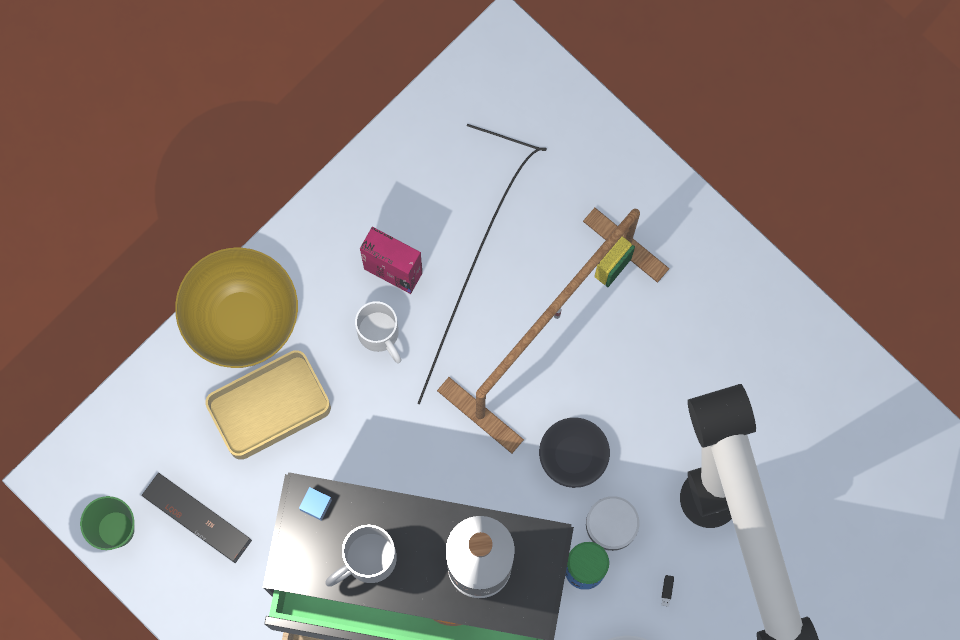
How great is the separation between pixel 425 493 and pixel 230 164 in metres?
1.05

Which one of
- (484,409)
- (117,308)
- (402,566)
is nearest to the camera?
(402,566)

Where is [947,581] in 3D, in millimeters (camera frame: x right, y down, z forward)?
(752, 421, 3877)

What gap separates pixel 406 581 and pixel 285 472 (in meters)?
0.64

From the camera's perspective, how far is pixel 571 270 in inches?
156.34

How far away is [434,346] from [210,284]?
0.38 meters

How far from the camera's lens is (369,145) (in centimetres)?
401.0

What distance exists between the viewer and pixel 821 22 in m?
4.74

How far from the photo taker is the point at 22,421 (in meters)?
4.58

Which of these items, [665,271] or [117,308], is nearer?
[665,271]

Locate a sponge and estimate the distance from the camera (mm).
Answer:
[614,262], 3822 mm

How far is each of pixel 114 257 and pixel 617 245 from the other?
4.037 feet

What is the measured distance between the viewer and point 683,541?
3.89 m

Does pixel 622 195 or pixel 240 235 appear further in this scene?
pixel 240 235

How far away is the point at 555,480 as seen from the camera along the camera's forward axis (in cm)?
387.2

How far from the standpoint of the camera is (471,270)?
156.14 inches

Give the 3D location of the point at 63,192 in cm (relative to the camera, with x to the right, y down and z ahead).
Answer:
(-80.6, -24.7, 466.6)

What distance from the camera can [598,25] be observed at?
4.73 metres
